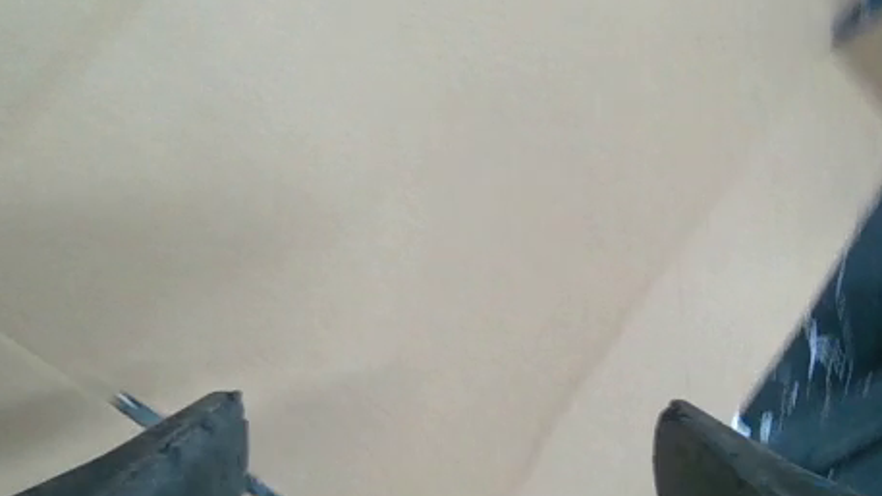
Input: By how much should the gripper move forward to bring its tips level with the box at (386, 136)?
Output: about 10.9 cm
Input: side-to-side offset of the box from fingertips
Output: 1.8 cm to the left
